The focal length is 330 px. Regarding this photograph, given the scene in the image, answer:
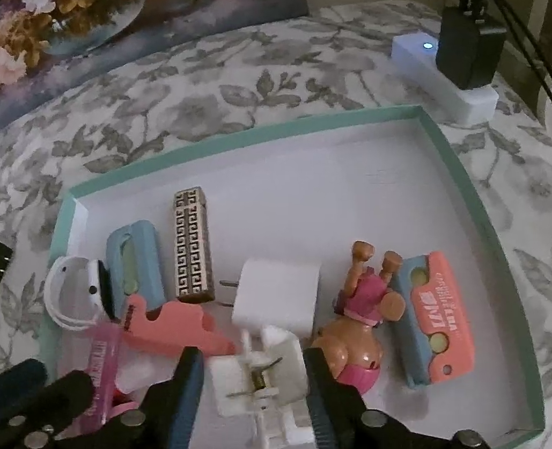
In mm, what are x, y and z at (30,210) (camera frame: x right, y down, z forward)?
(-251, -23, 273)

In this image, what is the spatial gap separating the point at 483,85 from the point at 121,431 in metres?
0.323

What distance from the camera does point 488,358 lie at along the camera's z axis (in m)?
0.152

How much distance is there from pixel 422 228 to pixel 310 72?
0.625 ft

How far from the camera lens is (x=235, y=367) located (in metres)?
0.103

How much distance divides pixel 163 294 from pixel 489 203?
0.233 metres

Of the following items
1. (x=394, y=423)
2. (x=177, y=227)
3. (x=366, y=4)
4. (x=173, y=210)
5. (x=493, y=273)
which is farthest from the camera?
(x=366, y=4)

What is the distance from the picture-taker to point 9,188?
30.4 cm

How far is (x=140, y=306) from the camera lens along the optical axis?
178 mm

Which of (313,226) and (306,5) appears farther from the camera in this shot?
(306,5)

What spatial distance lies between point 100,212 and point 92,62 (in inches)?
11.06

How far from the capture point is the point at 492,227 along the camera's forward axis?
16.4 centimetres

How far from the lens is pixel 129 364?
167 mm

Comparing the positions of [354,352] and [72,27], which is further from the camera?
[72,27]

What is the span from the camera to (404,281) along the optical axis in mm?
164

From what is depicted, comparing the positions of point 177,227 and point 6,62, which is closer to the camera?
point 177,227

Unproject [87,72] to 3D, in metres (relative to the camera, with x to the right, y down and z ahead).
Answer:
(-0.262, -0.230, 0.385)

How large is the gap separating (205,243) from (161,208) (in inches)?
2.26

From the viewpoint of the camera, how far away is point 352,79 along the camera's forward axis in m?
0.288

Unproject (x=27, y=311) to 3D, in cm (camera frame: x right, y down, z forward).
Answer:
(-21.0, 6.7, 21.5)

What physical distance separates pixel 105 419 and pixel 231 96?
28.2 cm

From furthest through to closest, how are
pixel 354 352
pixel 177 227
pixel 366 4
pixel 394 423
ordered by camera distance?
pixel 366 4 → pixel 177 227 → pixel 354 352 → pixel 394 423

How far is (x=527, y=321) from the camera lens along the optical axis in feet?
0.438
